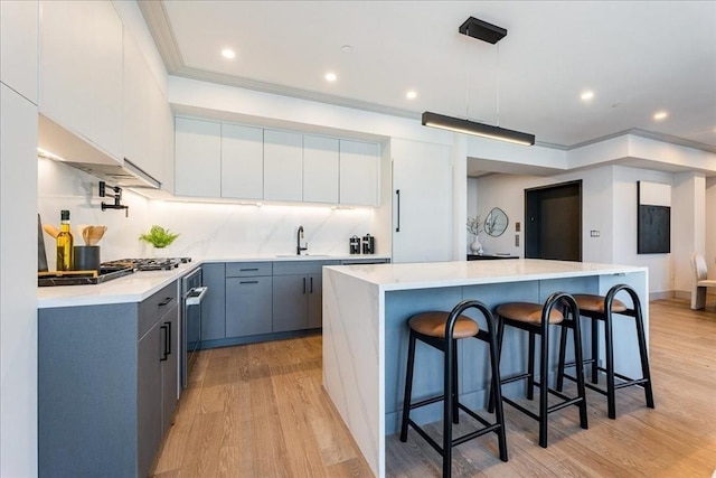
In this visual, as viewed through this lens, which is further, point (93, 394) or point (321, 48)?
point (321, 48)

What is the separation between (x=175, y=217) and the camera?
360 cm

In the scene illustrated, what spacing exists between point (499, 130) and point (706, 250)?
249 inches

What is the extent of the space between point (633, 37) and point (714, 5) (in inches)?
16.6

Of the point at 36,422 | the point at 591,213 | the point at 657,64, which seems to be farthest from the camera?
the point at 591,213

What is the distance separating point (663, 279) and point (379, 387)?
6.70 metres

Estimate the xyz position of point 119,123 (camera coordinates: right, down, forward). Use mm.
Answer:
(-1392, -672, 1853)

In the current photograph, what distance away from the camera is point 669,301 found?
5.36m

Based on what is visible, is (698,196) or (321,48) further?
(698,196)

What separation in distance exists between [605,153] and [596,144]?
0.69 ft

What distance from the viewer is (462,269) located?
84.3 inches

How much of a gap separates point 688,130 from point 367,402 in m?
5.83

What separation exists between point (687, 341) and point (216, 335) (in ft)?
16.1

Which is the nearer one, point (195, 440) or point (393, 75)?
point (195, 440)

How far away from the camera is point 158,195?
10.7 ft

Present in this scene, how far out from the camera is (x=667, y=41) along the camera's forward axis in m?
2.49

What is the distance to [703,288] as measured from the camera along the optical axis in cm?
476

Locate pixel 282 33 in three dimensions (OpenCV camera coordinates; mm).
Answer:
(-578, -1575, 2432)

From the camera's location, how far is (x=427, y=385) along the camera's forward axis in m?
1.94

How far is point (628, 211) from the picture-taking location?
5184 millimetres

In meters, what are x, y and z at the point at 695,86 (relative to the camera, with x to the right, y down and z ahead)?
(3.39, -1.53, 3.19)

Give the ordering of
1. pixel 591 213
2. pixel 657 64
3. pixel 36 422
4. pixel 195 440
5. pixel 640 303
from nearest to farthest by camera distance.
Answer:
pixel 36 422 < pixel 195 440 < pixel 640 303 < pixel 657 64 < pixel 591 213

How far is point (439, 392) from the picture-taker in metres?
1.97
